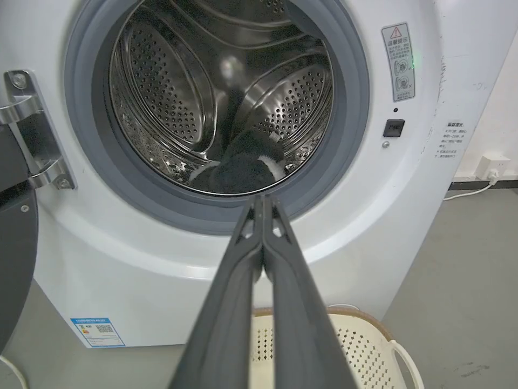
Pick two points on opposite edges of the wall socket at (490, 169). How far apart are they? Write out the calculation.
True size ≈ 10.8 cm
Edges: (485, 180), (498, 154)
Apparent size = sqrt((498 - 485)^2 + (180 - 154)^2) = 29 px
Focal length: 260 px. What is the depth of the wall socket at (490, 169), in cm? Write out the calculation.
Distance from the camera = focal length * true size / apparent size = 260 * 10.8 / 29 = 96.8 cm
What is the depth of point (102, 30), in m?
0.24
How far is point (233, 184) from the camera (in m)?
0.51
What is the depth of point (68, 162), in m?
0.31
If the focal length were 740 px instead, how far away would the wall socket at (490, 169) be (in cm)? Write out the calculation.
Distance from the camera = focal length * true size / apparent size = 740 * 10.8 / 29 = 275.6 cm
